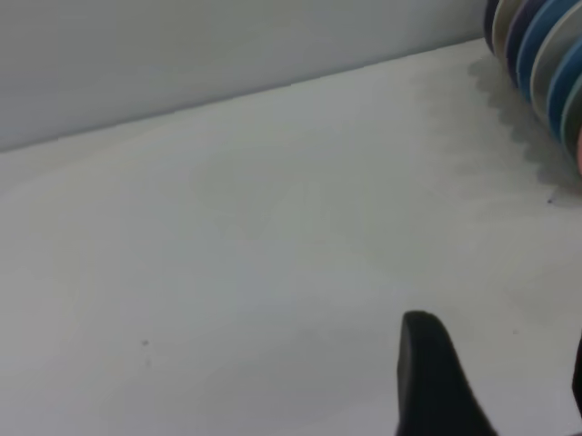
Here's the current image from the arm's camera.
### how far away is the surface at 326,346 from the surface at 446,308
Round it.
0.13 m

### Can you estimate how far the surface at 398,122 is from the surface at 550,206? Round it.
0.22 m

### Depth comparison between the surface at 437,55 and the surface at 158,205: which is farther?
The surface at 437,55

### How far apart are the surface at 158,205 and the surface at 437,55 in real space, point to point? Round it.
0.46 m

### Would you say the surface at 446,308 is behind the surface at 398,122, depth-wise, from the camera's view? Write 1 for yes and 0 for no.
0

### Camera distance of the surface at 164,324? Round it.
0.56 m

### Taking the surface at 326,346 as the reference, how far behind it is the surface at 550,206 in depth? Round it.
0.08 m

